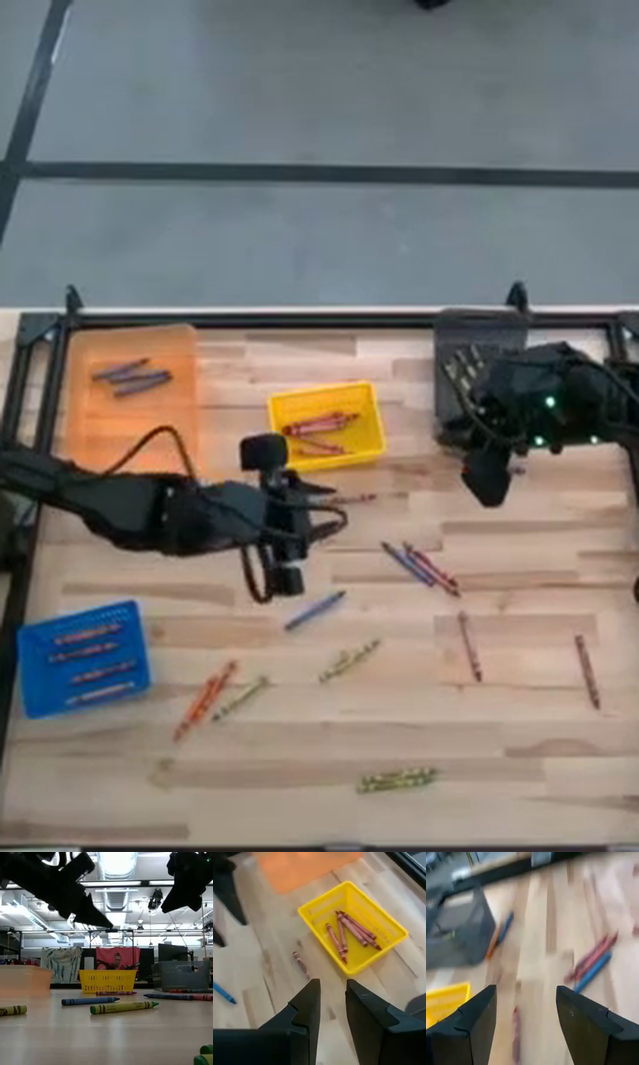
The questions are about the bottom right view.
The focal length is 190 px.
In the pointing direction, the distance still to close between the jaws and the red crayon at (592, 963) is 5.7 inches.
The side-to-side move that centers the gripper on the red crayon at (592, 963) is 4.0 inches right.
